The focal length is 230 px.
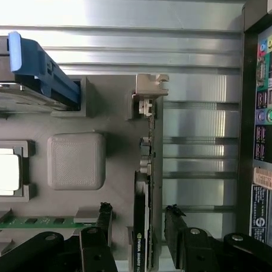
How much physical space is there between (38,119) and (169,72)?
15.3 cm

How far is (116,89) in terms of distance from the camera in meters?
0.255

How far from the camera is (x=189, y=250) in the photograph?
0.087 meters

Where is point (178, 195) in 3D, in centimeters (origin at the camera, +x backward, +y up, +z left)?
(-26.9, -6.8, -4.9)

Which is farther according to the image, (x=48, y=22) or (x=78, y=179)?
(x=48, y=22)

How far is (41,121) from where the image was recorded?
249 mm

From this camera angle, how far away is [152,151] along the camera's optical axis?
181 mm

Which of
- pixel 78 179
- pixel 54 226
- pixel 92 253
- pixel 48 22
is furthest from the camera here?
pixel 48 22

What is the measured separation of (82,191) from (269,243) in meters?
0.214

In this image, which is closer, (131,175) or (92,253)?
(92,253)

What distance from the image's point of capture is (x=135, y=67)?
26.1cm

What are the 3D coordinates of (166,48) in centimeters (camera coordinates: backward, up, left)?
(-26.2, 9.7, -3.4)

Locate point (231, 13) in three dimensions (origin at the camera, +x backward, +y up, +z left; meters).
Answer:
(-0.264, 0.136, -0.106)

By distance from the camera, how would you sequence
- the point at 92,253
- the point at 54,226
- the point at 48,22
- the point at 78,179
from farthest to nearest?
the point at 48,22 > the point at 54,226 > the point at 78,179 > the point at 92,253

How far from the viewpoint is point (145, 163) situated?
187 mm

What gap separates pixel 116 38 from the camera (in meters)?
0.259

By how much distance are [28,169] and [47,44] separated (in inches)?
5.46

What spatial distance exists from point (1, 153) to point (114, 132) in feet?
0.390

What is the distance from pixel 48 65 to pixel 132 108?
0.103 m

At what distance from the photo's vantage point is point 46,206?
253 mm

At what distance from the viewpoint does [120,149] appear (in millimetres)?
257

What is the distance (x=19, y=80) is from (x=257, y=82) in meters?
0.232
